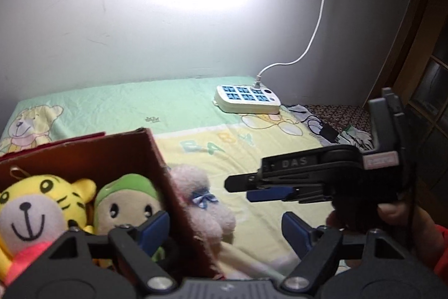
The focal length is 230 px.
Give the true size of the white power strip seen at (x=232, y=98) along its longest axis.
a: 4.4 inches
b: 6.7 inches
c: 2.9 inches
Answer: b
Okay, the white power strip seen at (x=232, y=98) versus the box seen at (x=99, y=158): which one's closer to the camera?
a: the box
b: the white power strip
Answer: a
Could you tell me how far apart the box seen at (x=99, y=158) and the white power strip seen at (x=232, y=98) really are?
a: 7.4 inches
b: 21.0 inches
c: 14.9 inches
d: 10.5 inches
Answer: c
